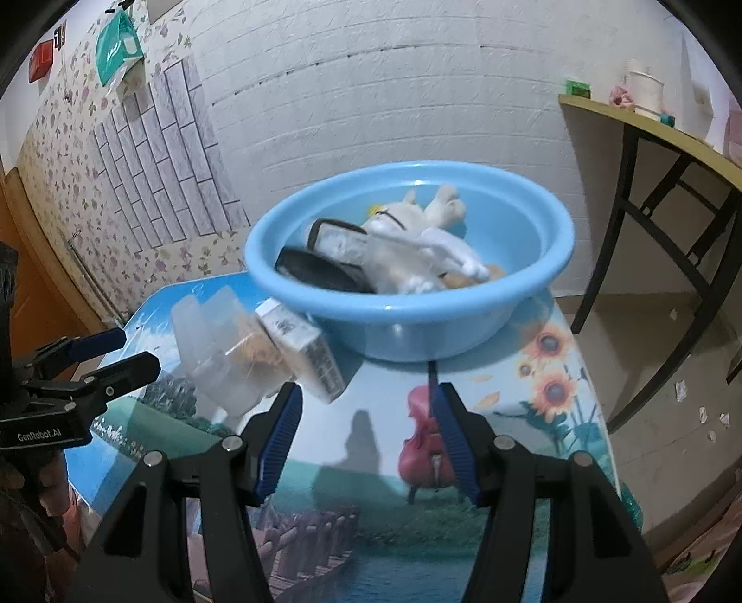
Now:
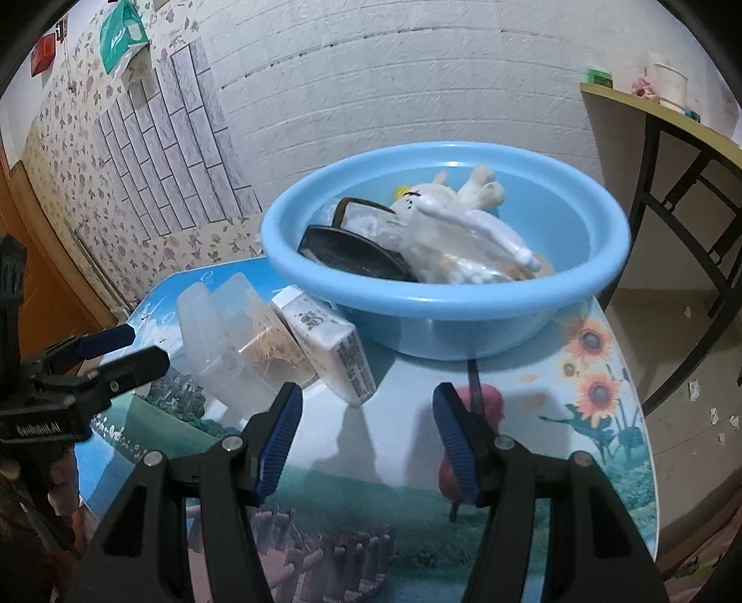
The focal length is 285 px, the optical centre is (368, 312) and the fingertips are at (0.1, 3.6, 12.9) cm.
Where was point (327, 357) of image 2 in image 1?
[299, 358]
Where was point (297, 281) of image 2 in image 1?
[273, 294]
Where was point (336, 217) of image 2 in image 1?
[311, 237]
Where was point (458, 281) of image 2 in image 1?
[404, 292]
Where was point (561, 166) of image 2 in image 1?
[520, 180]
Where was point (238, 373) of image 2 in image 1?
[225, 373]
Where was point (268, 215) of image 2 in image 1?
[251, 234]
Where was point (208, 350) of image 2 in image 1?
[198, 353]
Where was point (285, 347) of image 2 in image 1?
[266, 350]
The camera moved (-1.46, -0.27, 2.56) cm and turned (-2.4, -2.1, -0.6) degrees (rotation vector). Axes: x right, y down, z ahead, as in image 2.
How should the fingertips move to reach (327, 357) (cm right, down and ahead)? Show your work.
In image 1: (299, 358)
Lens distortion: too large to triangulate
Estimated depth ≈ 13.5 cm
Right of the camera = (x − centre x) × depth / focal length = (327 − 368) × 13.5 / 285 = -1.9 cm
Down from the camera = (y − centre y) × depth / focal length = (357 − 312) × 13.5 / 285 = 2.1 cm
Offset = (right, down, depth) − fingertips = (-1.9, 2.1, 13.5) − (0.1, 3.6, 12.9) = (-2.0, -1.5, 0.6) cm
If I closed now, would that point be between the fingertips? maybe
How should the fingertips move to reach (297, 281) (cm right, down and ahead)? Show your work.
In image 1: (273, 294)
Lens distortion: too large to triangulate
Estimated depth ≈ 12.0 cm
Right of the camera = (x − centre x) × depth / focal length = (297 − 368) × 12.0 / 285 = -3.0 cm
Down from the camera = (y − centre y) × depth / focal length = (281 − 312) × 12.0 / 285 = -1.3 cm
Offset = (right, down, depth) − fingertips = (-3.0, -1.3, 12.0) − (0.1, 3.6, 12.9) = (-3.1, -4.9, -0.9) cm
If I closed now, would that point be between the fingertips? no
